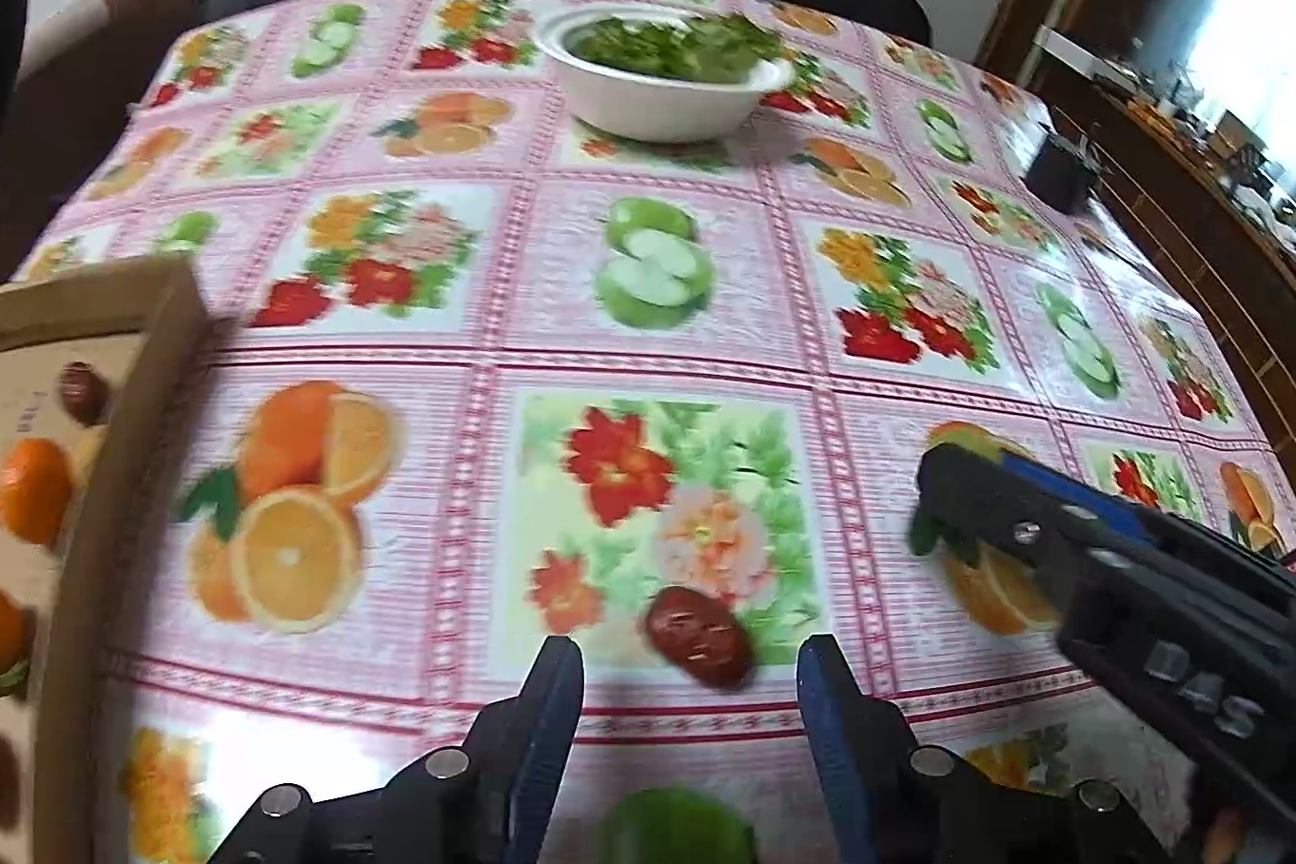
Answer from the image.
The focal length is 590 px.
> Is the wrinkled red date located at x=688, y=628's width under 3 cm?
A: Yes
B: No
A
> Please tell me how long the wrinkled red date located at x=688, y=628 is.
A: 3.1 cm
B: 5.4 cm
A
> What's the camera depth reading for the wrinkled red date located at x=688, y=628?
A: 14.4 cm
B: 8.7 cm
A
